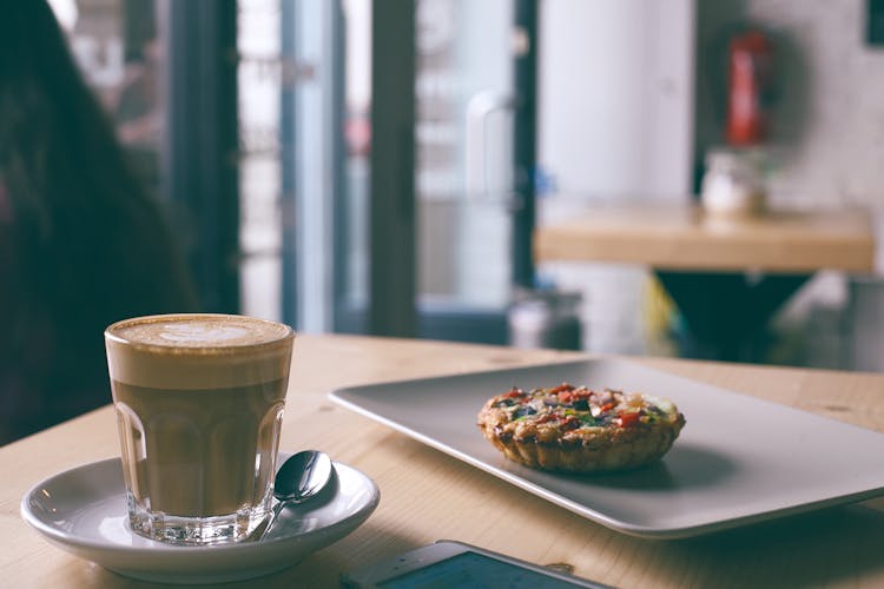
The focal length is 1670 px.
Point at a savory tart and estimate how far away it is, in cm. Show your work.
Location: (580, 428)
Edge pixels: (479, 425), (679, 430)
Size in the image = sqrt((679 - 479)^2 + (430 - 425)^2) = 200 px
True size ≈ 9.4 cm
Depth = focal length * true size / size in the image = 1670 * 9.4 / 200 = 78.5 cm
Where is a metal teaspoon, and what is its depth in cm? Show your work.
Location: (298, 481)
Edge pixels: (257, 538), (323, 452)
Size in the image = sqrt((323 - 257)^2 + (538 - 452)^2) = 108 px
True size ≈ 4.9 cm
Depth = focal length * true size / size in the image = 1670 * 4.9 / 108 = 75.8 cm
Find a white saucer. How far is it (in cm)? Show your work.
Location: (131, 555)
Edge pixels: (25, 520), (357, 527)
Size in the image = sqrt((357 - 25)^2 + (527 - 520)^2) = 332 px
True size ≈ 14.0 cm
Depth = focal length * true size / size in the image = 1670 * 14.0 / 332 = 70.4 cm
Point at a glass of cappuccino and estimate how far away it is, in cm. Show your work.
Location: (199, 421)
Edge pixels: (197, 543), (199, 315)
Size in the image = sqrt((199 - 197)^2 + (543 - 315)^2) = 228 px
True size ≈ 9.8 cm
Depth = focal length * true size / size in the image = 1670 * 9.8 / 228 = 71.8 cm
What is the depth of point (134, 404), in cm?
71.1
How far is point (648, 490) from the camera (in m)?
0.753
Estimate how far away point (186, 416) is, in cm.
70.3
